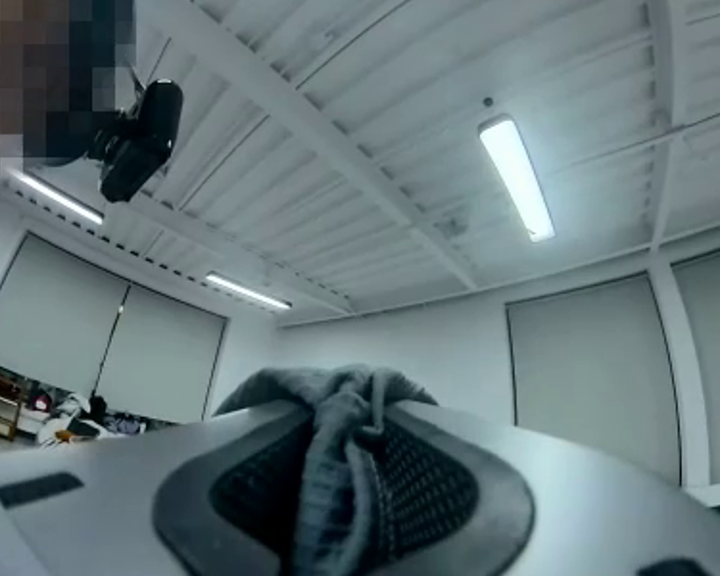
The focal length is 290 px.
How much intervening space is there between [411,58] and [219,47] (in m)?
0.958

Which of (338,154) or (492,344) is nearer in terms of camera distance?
(338,154)

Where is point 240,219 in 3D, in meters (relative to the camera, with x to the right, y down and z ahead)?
(-1.158, -0.650, 2.626)

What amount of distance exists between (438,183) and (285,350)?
4261 millimetres

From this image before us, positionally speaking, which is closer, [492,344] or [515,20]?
[515,20]

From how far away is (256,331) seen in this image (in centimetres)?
507.4

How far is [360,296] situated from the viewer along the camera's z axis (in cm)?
412.0

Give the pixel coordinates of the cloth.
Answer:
(329, 517)

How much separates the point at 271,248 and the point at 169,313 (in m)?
2.485

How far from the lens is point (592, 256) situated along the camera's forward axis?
2337 millimetres

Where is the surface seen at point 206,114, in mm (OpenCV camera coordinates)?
(-1007, -1116, 1546)

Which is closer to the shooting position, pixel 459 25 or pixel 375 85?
pixel 459 25

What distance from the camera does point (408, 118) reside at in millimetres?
1502

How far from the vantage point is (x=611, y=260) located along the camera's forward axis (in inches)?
94.41

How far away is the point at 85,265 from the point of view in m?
3.291

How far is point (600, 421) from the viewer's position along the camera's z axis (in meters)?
2.116

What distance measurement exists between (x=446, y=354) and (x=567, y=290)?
59.17 inches

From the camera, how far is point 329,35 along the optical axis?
1.091m
